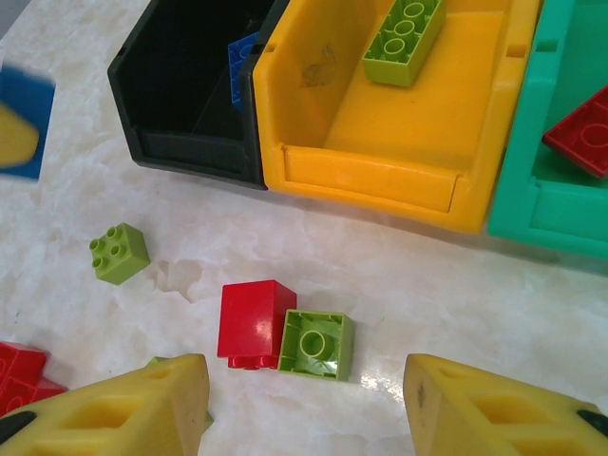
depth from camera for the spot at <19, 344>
27.5 cm
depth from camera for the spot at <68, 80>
42.2 cm
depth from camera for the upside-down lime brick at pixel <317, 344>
19.3 cm
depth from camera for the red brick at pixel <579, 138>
17.5 cm
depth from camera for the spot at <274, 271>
23.4 cm
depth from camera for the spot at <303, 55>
20.9 cm
